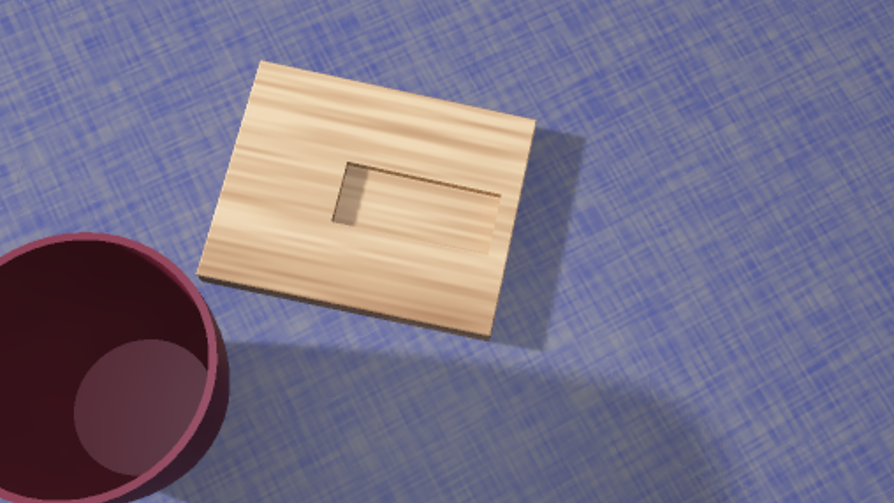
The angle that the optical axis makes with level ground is 74°.
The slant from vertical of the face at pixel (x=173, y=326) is 16°.
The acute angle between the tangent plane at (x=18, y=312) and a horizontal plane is 83°.
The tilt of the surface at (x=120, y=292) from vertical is 11°.
